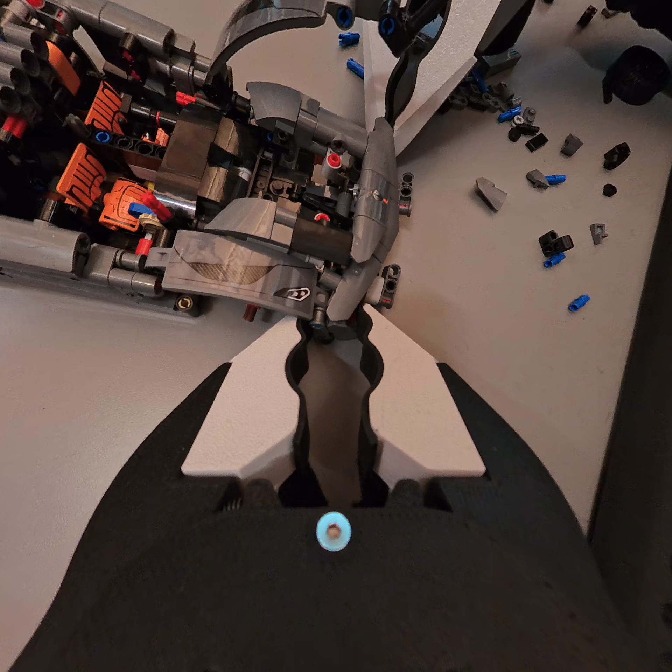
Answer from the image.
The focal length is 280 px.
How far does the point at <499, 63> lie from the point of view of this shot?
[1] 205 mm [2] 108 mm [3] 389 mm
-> 1
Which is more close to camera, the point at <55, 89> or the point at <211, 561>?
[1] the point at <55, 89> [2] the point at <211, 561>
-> 2
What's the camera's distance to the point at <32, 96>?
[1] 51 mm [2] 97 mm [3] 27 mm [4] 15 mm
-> 2
